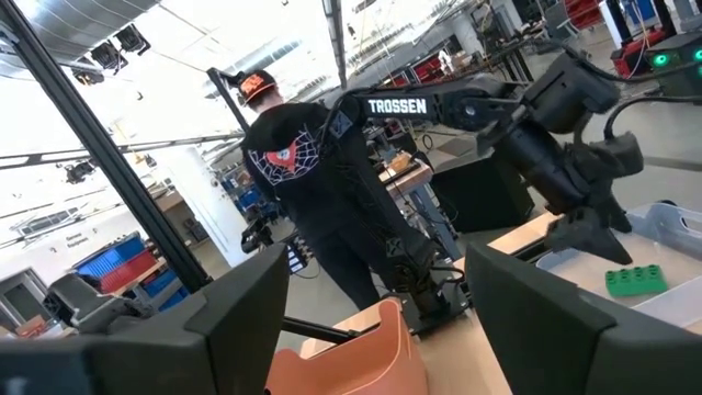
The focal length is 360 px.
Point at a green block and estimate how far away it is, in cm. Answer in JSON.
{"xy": [635, 279], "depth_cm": 47.3}
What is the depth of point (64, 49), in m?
2.366
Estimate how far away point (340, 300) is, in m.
2.817
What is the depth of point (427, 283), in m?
0.652
